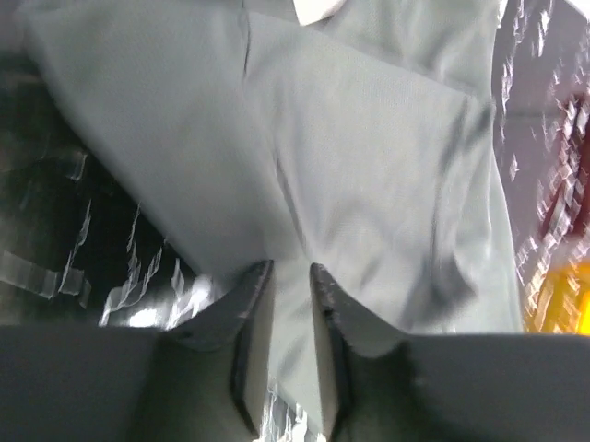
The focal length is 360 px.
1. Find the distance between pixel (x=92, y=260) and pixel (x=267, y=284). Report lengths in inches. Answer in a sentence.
Measured point to point, pixel (x=92, y=260) and pixel (x=267, y=284) are 2.6 in apart.
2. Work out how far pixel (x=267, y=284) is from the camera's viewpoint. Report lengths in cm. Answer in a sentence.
Pixel (x=267, y=284) has a depth from the camera of 15.2 cm.
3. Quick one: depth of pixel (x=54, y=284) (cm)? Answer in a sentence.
Measured from the camera, pixel (x=54, y=284) is 11.9 cm away.
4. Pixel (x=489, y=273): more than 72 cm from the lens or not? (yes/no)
No
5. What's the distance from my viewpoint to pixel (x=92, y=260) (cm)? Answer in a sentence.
The distance between the lens and pixel (x=92, y=260) is 12.4 cm.
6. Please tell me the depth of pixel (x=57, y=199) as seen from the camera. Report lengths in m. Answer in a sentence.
Pixel (x=57, y=199) appears at a camera distance of 0.113 m.
